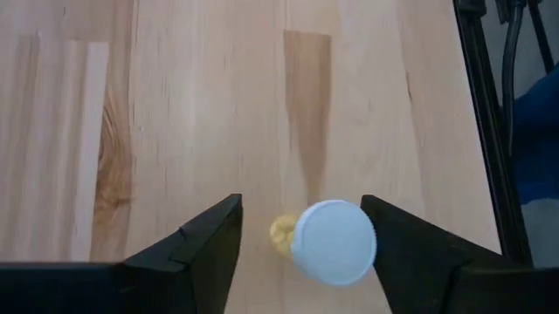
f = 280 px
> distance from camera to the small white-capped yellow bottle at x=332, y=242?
about 0.086 metres
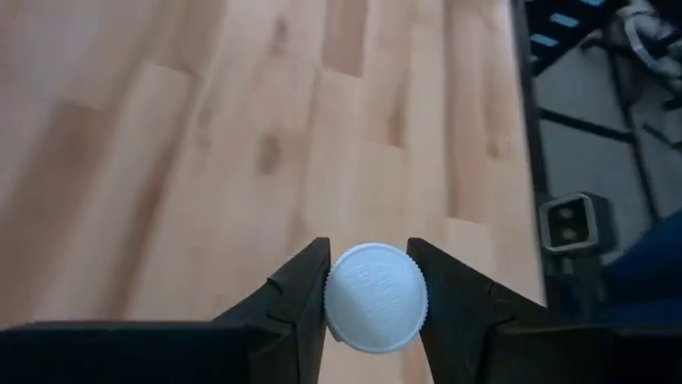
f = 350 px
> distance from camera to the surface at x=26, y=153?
about 0.225 metres
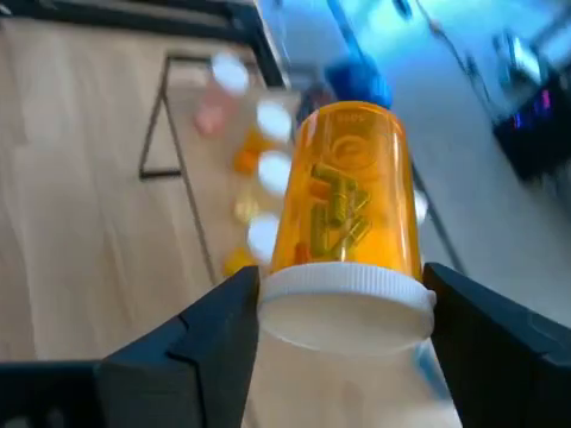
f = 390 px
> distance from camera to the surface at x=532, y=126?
about 2.304 metres
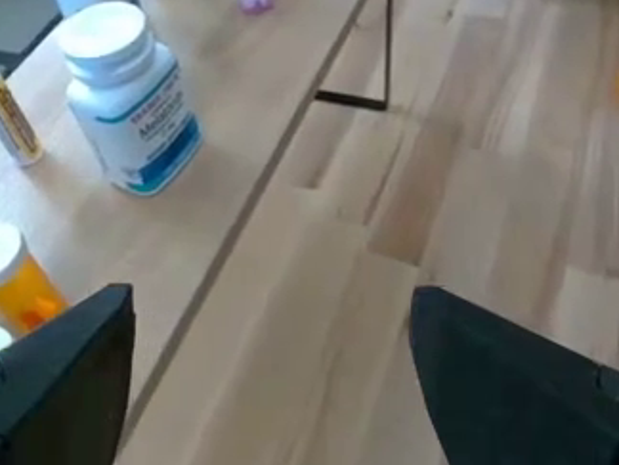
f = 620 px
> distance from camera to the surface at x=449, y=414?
about 0.096 metres
